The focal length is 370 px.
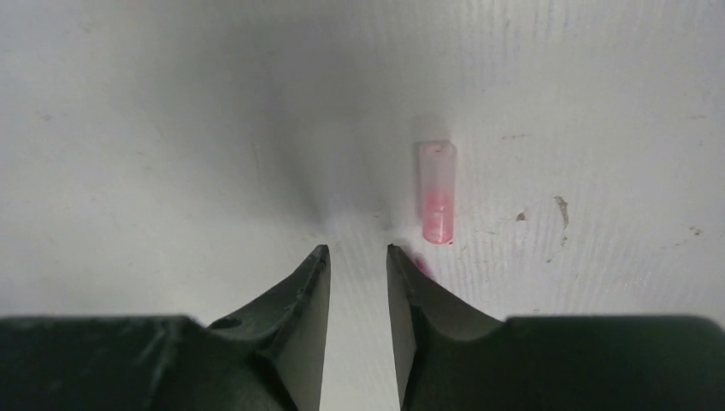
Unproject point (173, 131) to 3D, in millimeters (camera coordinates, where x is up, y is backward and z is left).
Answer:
(29, -136, 70)

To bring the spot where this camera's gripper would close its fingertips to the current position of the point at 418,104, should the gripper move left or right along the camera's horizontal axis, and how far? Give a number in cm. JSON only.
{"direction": "right", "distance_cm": 2.0}

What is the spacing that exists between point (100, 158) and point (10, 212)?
2.37 inches

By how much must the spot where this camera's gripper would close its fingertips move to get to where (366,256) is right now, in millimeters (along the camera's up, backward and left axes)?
(-4, -17, -3)

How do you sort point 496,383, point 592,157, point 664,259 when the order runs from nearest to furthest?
point 496,383, point 592,157, point 664,259

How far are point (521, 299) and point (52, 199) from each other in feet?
0.709

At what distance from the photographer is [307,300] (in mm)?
90

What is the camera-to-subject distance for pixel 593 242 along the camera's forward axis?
15.5 centimetres

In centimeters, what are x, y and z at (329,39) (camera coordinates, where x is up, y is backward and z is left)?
(5.3, -11.5, 1.0)

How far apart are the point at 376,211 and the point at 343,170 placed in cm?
2.3

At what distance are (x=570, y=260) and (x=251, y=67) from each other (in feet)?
0.495

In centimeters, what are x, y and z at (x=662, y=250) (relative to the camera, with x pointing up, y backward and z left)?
(-1.8, -15.5, -12.7)

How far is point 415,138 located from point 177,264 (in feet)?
0.418

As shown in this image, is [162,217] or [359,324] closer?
[162,217]

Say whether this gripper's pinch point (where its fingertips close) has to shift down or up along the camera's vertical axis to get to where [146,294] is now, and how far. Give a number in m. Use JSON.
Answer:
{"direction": "down", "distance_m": 0.026}

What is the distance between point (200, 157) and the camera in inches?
5.57

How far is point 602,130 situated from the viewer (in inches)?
4.98

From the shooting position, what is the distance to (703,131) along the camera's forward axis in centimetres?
12.5

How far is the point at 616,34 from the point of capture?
109 mm

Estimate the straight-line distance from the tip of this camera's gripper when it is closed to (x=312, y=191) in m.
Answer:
0.031

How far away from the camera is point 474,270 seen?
16.7cm

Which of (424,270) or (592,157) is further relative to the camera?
(424,270)

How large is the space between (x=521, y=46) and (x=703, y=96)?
6.3 cm

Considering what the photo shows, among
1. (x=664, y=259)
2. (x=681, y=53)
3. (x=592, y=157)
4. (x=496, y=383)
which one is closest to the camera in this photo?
(x=496, y=383)

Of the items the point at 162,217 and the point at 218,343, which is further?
the point at 162,217

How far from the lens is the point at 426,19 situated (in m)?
0.110

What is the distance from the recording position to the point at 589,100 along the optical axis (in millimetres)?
121
